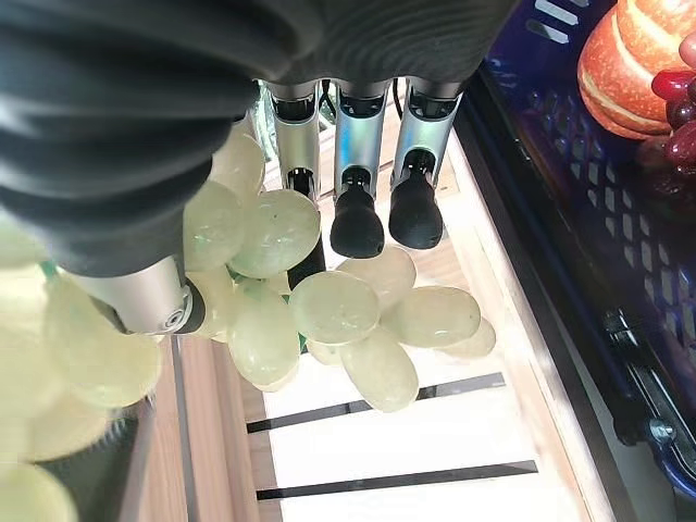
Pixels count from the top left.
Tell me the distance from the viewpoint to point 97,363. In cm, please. 7.5 centimeters
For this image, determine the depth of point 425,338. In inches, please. 5.1 inches
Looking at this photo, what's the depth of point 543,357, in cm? 21.2 centimeters
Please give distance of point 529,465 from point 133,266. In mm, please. 349 millimeters
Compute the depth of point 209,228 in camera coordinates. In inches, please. 3.9 inches
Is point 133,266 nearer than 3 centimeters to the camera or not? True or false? False
